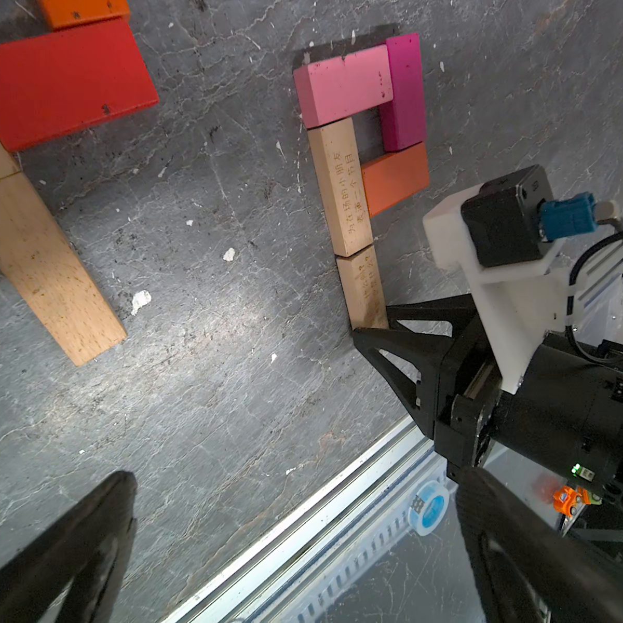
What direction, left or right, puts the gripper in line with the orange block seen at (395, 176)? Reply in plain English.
From the hand's current position, the orange block seen at (395, 176) is to the right.

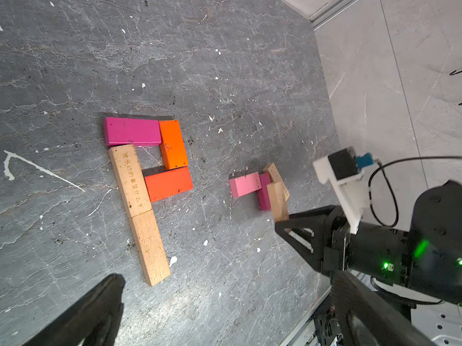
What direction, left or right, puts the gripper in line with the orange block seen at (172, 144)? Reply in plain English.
From the hand's current position, the orange block seen at (172, 144) is to the left.

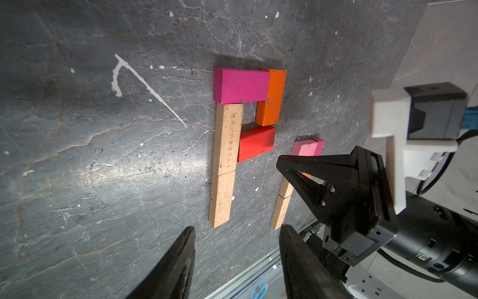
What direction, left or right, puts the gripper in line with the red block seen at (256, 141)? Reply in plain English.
From the hand's current position, the red block seen at (256, 141) is to the right.

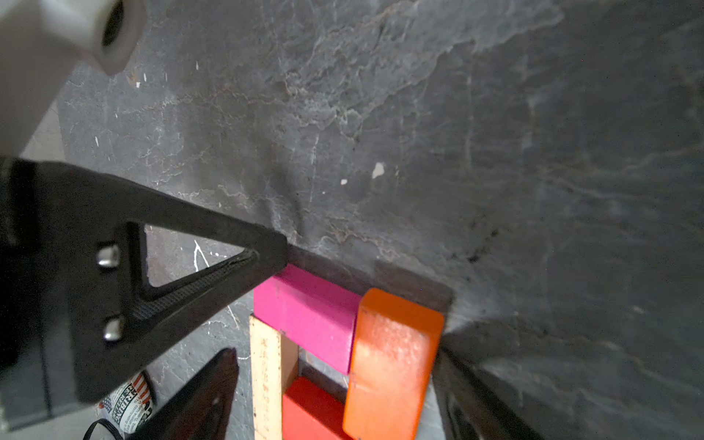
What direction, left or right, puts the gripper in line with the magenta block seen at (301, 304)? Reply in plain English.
From the hand's current position, the magenta block seen at (301, 304) is to the left.

